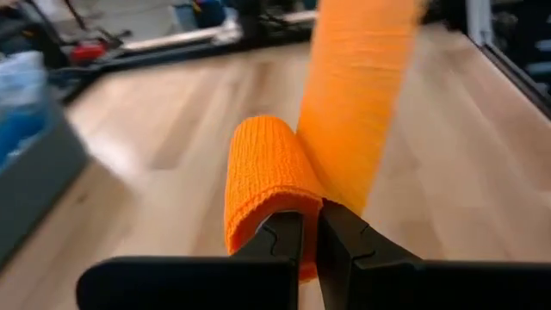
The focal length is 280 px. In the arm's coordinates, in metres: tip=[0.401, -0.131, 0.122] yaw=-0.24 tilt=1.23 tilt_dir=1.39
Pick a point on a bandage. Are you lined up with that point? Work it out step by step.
Bandage: pixel (268, 186)
Where the gripper would land if lowered straight down: (303, 205)
Gap right in the image ≈ -0.010 m
Gap up in the image ≈ -0.010 m (measured in the arm's xy plane; from this camera angle, the point appears above the landing spot)
Image right, in the arm's axes = (cos(yaw), sin(yaw)) = (cos(-0.24), sin(-0.24)) = (0.971, -0.238)
Image up, in the arm's axes = (-sin(yaw), cos(yaw)) = (0.238, 0.971)
Move = gap right × image right + gap up × image up = -0.010 × (0.971, -0.238) + (-0.010) × (0.238, 0.971) = (-0.012, -0.007) m
Goal = tip + move = (0.401, -0.131) + (-0.012, -0.007) = (0.389, -0.138) m
Length of the move = √((-0.012)² + (-0.007)²) = 0.014 m
Lined up (within 0.02 m)? 0.014 < 0.02, so yes
